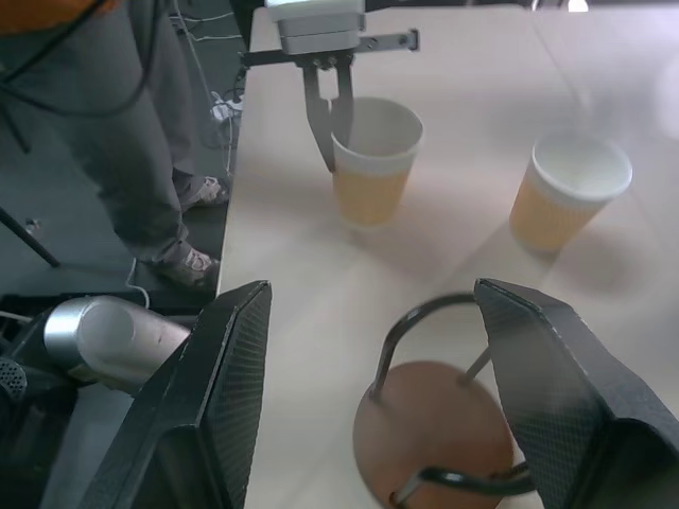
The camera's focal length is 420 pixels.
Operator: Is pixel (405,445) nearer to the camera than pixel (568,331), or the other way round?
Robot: pixel (568,331)
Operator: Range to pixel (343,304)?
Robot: 13.2 inches
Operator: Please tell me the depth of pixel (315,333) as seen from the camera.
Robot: 12.6 inches
